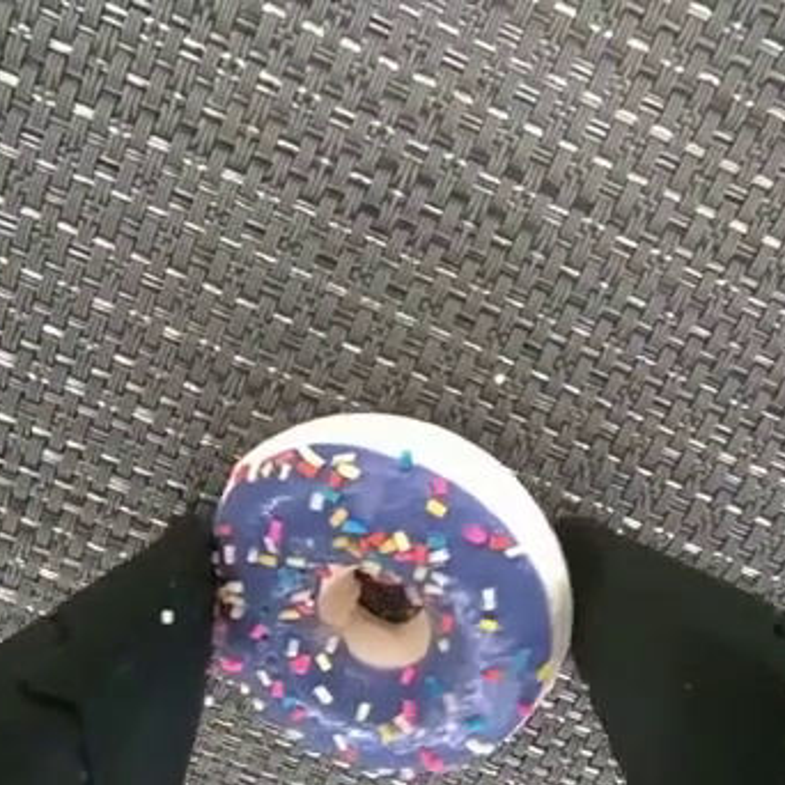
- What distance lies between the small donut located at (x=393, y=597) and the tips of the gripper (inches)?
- ~0.5 inches
